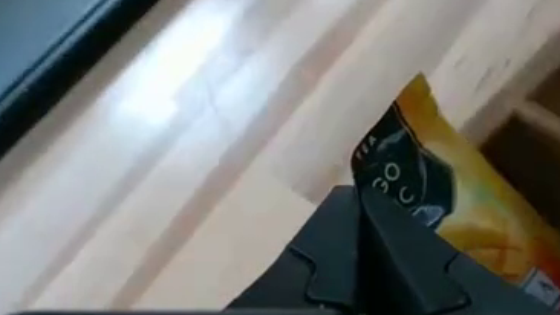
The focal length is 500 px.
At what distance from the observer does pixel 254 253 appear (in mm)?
193

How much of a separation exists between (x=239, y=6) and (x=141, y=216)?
0.419ft

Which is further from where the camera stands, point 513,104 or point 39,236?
point 39,236

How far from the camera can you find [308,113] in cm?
21.8

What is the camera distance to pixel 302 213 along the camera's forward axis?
19.3 cm

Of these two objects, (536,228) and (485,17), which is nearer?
(536,228)

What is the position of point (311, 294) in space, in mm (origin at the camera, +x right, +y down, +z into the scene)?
(4, 17, 62)

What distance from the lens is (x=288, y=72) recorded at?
9.28 inches

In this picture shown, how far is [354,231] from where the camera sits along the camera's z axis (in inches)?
3.26

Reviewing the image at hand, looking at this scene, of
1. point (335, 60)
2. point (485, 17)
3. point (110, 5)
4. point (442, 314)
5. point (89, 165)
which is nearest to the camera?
point (442, 314)

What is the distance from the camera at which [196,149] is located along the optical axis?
0.23 metres

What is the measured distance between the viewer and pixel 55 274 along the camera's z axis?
22.7 centimetres

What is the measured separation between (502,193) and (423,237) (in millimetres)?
42

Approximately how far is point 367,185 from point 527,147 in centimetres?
5.1

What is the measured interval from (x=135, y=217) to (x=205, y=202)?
0.04 metres

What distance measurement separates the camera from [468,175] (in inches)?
4.36

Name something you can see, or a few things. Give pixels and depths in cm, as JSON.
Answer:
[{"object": "orange sachet", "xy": [462, 208], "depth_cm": 10.9}]

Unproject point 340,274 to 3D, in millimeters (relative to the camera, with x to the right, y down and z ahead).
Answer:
(8, 16, 68)
